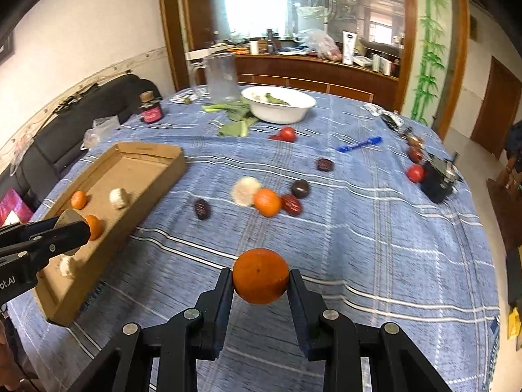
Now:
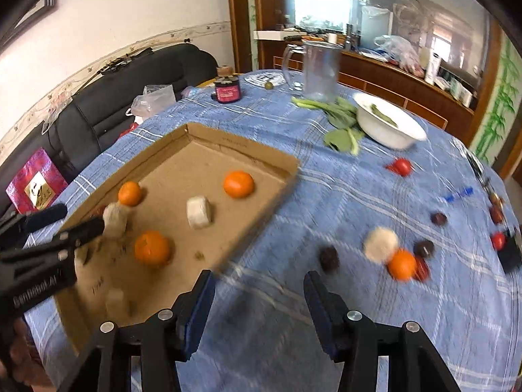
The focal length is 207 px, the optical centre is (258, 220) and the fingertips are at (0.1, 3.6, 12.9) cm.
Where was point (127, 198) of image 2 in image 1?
[77, 202]
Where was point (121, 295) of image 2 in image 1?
[68, 264]
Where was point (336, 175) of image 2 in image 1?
[221, 154]
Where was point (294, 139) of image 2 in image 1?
[193, 137]
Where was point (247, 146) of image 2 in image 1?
[152, 148]
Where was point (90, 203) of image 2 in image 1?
[52, 213]
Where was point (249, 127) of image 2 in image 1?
[160, 136]
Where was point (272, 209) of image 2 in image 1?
[167, 187]
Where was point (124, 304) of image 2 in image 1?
[72, 270]
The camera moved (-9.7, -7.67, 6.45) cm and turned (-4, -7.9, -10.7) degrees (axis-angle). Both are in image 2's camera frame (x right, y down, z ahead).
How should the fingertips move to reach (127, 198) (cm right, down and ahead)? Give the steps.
In image 1: (77, 202)
Lens distortion: too large to triangulate
Depth ≈ 22.3 cm
Right of the camera ≈ -16.4 cm
Down from the camera ≈ -2.8 cm
Offset = (right, down, depth) − fingertips = (-16.4, -2.8, 22.3) − (0.1, 3.6, 12.9) = (-16.5, -6.4, 9.4) cm
Between the fingers? no
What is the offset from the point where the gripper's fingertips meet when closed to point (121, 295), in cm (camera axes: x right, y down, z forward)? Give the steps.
In image 1: (68, 264)
Lens distortion: too large to triangulate
Depth ≈ 14.9 cm
Right of the camera ≈ -12.4 cm
Down from the camera ≈ 6.8 cm
Offset = (right, down, depth) − fingertips = (-12.4, 6.8, 14.9) − (0.1, 3.6, 12.9) = (-12.5, 3.2, 2.0) cm
Between the fingers? no
